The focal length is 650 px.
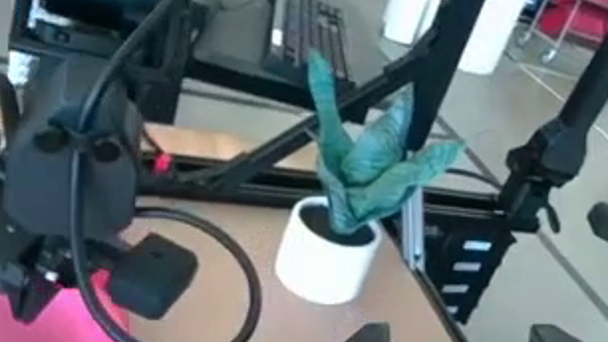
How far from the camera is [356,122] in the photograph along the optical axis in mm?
773

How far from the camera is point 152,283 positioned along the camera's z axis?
424 mm

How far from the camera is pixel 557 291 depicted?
2.412 metres

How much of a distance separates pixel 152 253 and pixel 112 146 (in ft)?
0.434

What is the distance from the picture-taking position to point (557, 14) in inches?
202.07

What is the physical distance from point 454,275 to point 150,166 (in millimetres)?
471

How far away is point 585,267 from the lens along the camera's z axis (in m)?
2.602

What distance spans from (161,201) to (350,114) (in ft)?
0.806

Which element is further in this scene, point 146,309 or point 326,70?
point 326,70

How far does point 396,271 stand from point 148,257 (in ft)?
1.360

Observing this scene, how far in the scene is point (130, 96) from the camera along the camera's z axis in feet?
1.219

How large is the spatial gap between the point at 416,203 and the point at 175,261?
436 mm

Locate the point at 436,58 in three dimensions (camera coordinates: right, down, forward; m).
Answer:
(0.153, -0.128, 0.741)

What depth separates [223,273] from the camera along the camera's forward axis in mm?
704

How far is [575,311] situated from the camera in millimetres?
2313

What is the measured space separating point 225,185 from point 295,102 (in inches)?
11.52

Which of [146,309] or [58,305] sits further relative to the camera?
[58,305]

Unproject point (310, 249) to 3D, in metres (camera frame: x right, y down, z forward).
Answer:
(0.009, 0.082, 0.675)

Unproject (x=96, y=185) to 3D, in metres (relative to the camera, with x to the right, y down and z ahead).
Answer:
(-0.101, 0.008, 0.339)

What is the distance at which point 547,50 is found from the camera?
5.081 m
